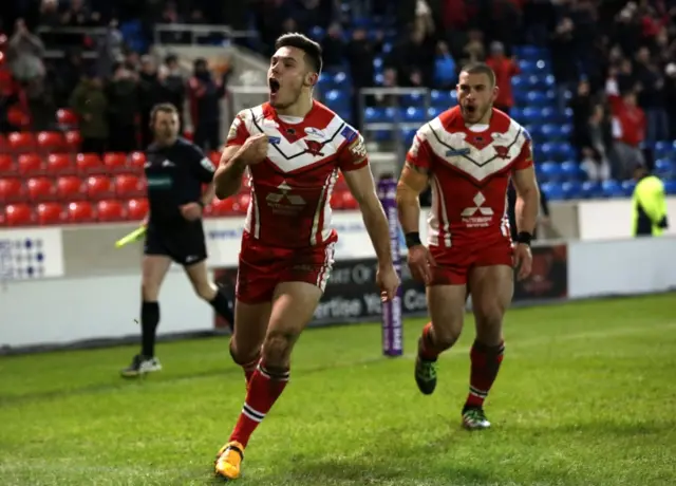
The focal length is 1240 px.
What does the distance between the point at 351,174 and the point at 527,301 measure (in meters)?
11.7

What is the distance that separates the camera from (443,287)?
8156mm

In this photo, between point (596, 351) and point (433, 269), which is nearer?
point (433, 269)

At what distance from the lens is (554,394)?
31.2ft

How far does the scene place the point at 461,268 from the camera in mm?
8172

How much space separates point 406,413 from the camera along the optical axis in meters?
8.82

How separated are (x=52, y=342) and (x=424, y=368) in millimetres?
6811

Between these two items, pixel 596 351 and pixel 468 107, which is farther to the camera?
pixel 596 351

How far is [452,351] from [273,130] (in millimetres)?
6490

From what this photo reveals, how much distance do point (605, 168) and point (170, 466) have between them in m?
19.9

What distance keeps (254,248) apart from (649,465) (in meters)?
2.46

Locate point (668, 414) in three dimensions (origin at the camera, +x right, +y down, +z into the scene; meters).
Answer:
(2.21, 1.15, 8.29)

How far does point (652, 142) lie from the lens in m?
27.0

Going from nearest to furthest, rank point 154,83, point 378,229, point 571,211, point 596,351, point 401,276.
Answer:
point 378,229
point 596,351
point 401,276
point 154,83
point 571,211

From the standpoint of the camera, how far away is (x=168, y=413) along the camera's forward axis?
30.0 feet

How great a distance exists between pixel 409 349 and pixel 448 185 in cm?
522

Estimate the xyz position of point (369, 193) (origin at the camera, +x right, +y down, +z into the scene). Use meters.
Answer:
(0.17, -0.27, 6.79)

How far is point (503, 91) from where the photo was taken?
76.0 ft

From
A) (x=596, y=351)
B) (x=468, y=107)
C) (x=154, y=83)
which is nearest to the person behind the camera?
(x=468, y=107)

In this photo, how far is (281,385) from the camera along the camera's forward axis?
6805 millimetres

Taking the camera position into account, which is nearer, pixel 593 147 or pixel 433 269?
pixel 433 269

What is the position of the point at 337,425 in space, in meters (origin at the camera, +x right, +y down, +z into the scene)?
(0.00, 1.24, 8.41)

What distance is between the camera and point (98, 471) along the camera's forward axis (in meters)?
6.86
